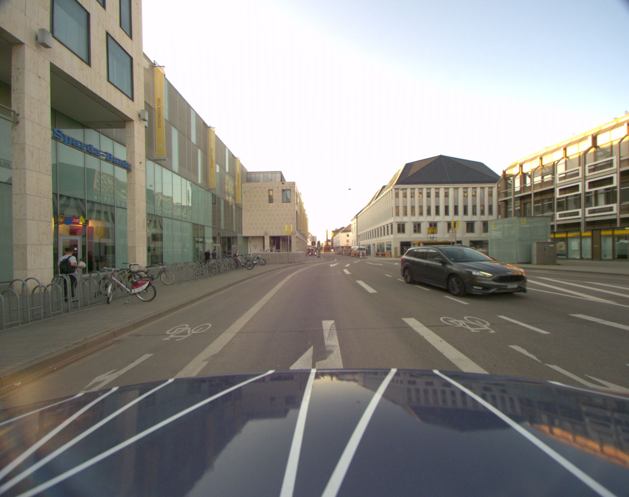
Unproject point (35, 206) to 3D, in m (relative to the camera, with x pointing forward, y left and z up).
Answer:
(8.85, 10.41, 1.54)

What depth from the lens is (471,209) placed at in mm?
43302

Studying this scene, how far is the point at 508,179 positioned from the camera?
32940 millimetres

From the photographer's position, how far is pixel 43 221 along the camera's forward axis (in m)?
9.10

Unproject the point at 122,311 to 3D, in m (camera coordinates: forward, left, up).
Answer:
(6.60, 5.36, -1.76)

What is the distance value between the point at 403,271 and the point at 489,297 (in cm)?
306

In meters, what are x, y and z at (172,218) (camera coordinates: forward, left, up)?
(22.46, 13.45, 2.82)

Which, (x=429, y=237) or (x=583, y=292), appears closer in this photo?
(x=583, y=292)

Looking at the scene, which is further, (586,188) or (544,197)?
(544,197)

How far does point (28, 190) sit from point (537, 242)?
3177 centimetres

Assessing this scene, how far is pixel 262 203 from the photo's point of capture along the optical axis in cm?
4367

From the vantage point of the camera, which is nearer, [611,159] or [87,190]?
[87,190]

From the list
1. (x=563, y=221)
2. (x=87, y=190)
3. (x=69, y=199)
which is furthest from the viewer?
(x=563, y=221)

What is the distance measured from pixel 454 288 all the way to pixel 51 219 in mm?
14775

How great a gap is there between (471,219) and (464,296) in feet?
147

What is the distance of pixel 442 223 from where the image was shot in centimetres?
4341

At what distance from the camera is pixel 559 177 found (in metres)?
25.4

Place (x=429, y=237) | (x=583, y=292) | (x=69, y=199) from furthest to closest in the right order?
(x=429, y=237), (x=69, y=199), (x=583, y=292)

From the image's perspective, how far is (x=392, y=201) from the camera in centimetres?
4480

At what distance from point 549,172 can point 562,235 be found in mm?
7428

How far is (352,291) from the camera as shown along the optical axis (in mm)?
8765

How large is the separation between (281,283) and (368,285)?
414 cm

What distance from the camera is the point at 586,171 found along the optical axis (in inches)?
905
